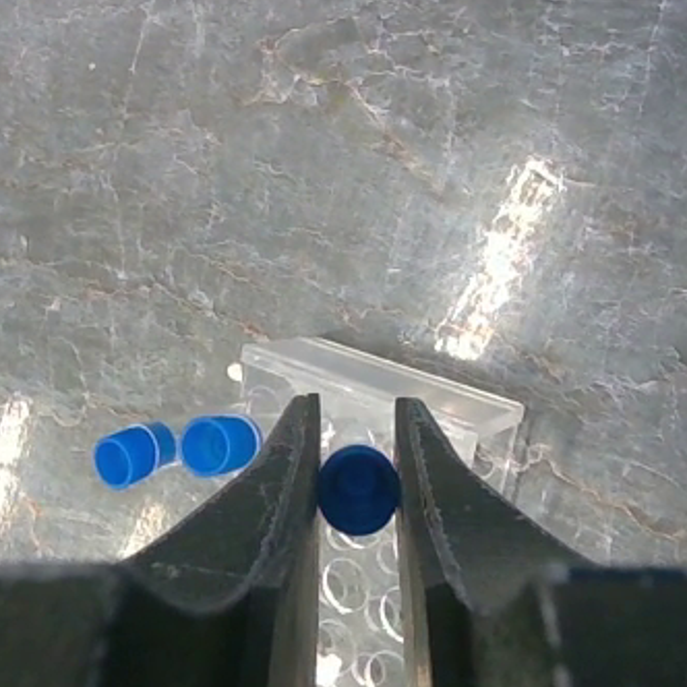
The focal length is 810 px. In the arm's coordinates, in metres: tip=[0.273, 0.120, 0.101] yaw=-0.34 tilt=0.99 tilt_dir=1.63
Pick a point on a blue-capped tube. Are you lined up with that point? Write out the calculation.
Blue-capped tube: at (359, 489)
Spot straight below the gripper: (530, 380)
Gap right in the picture ≈ 0.016 m (measured parallel to the ground, though from here the point appears left of the landing spot)
Gap up in the picture ≈ -0.007 m
Picture right, in the arm's axes = (cos(yaw), sin(yaw)) = (cos(-0.34), sin(-0.34)) = (0.943, -0.333)
Picture up, in the arm's axes = (-sin(yaw), cos(yaw)) = (0.333, 0.943)
Move = gap right * picture right + gap up * picture up = 0.016 * (0.943, -0.333) + (-0.007) * (0.333, 0.943) = (0.013, -0.012) m
Target = tip + move = (0.273, 0.120) + (0.013, -0.012) = (0.286, 0.108) m
Distance to move = sqrt(0.013^2 + (-0.012)^2) = 0.018 m
Lined up (within 0.02 m)? 0.018 < 0.02, so yes
